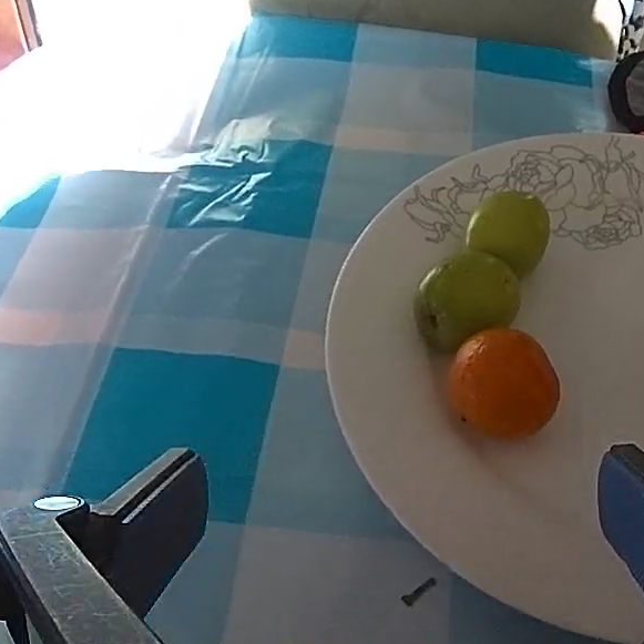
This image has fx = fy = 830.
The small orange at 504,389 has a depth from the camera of 22 cm.
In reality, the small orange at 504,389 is 3 cm wide.
